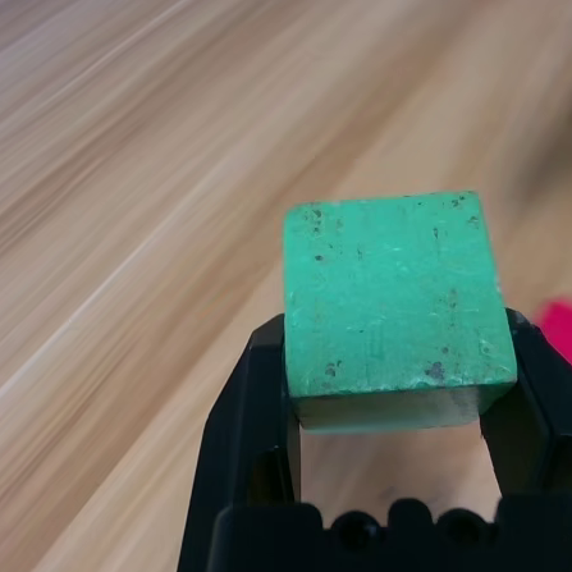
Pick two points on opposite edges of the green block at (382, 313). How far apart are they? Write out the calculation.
Real size ≈ 3.9 cm
Edge pixels: (284, 322), (503, 304)
Apparent size = √((503 - 284)² + (322 - 304)²) = 220 px
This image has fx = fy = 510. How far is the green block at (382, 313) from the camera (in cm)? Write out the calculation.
Distance = focal length · real size / apparent size = 510 · 3.9 / 220 = 9.0 cm
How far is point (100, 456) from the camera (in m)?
0.23
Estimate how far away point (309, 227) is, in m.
0.10
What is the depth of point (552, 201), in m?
0.28
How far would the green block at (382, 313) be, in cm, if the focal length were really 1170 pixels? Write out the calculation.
Distance = focal length · real size / apparent size = 1170 · 3.9 / 220 = 20.7 cm
